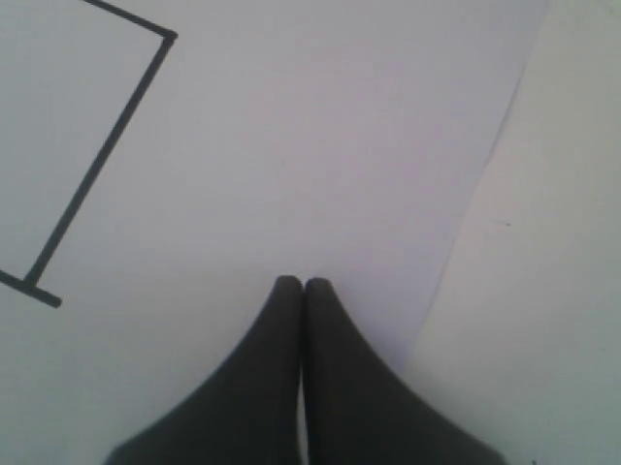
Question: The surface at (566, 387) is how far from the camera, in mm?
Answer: Close to 129 mm.

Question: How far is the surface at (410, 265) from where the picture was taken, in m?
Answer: 0.135 m, roughly.

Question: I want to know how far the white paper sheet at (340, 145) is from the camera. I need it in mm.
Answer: Estimated at 143 mm.

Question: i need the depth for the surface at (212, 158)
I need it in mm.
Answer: 140 mm or so.

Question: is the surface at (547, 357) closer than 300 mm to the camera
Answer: yes

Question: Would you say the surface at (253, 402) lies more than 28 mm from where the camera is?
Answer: yes

